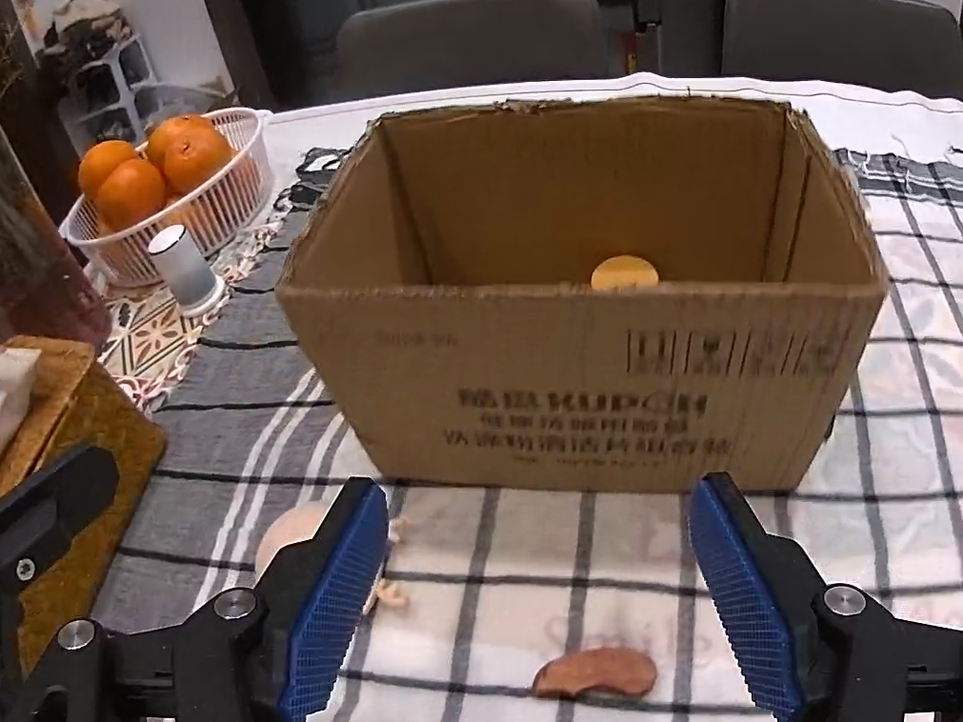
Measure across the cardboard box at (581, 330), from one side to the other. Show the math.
Real size ≈ 20.3 cm
Edge pixels: (581, 103), (581, 491)
Apparent size = 491 − 103 = 388 px
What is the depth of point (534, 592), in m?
0.269
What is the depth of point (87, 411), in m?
0.284
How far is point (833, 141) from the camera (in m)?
0.525
